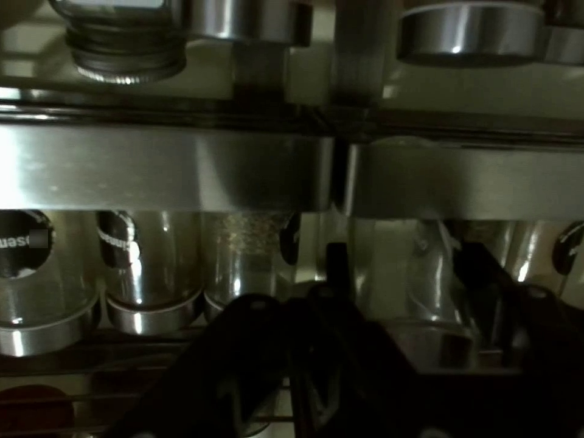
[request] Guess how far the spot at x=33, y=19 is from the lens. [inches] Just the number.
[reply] 7
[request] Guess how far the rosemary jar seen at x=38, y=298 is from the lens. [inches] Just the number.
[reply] 7
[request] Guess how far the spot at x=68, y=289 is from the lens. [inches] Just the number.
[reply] 7
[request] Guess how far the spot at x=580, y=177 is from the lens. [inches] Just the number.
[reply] 6
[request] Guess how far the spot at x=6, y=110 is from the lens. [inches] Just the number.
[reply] 7
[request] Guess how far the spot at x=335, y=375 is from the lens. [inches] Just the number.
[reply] 4
